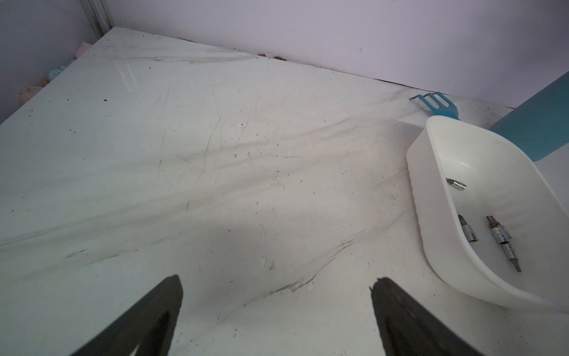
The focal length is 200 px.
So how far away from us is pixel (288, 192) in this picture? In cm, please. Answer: Approximately 27.1 cm.
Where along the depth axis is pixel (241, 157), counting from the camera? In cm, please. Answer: It's roughly 29.0 cm from the lens.
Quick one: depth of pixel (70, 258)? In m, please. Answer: About 0.189 m.
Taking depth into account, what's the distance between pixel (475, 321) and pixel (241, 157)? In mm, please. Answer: roughly 331 mm
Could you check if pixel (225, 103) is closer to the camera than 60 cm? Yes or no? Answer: Yes.
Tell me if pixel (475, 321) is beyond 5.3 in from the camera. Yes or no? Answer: Yes.
